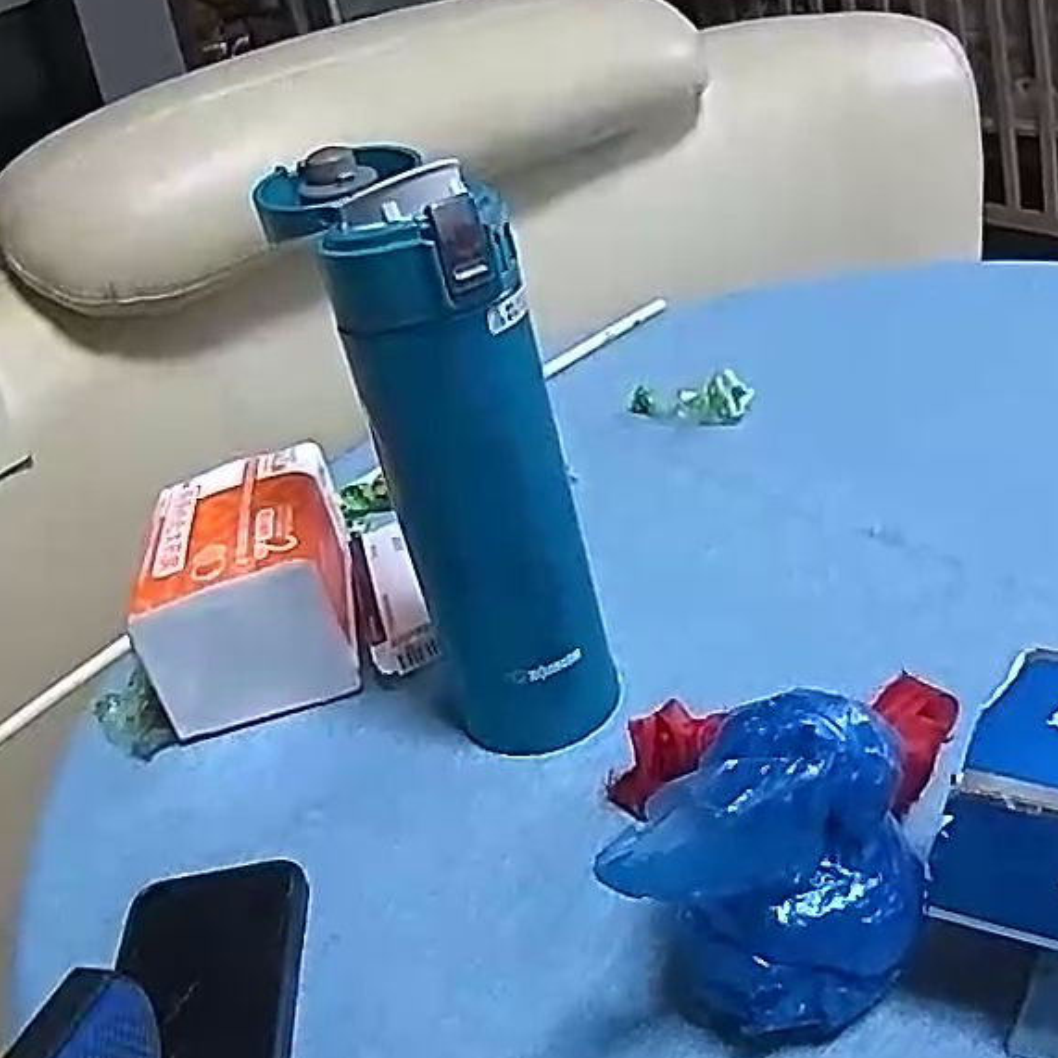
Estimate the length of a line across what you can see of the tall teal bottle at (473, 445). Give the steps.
True size ≈ 23.5 cm
Endpoints: (359, 152), (586, 735)
Size in the image = √((586 − 359)² + (735 − 152)²) = 626 px
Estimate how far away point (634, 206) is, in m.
0.80
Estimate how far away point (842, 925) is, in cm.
27.6
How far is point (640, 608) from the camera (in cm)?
50.0
